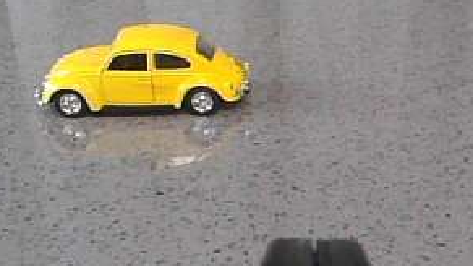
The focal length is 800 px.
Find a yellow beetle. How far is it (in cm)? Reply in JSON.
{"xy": [159, 65], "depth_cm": 41.5}
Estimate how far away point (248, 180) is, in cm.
36.4
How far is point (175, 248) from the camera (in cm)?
31.7
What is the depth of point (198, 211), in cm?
34.1
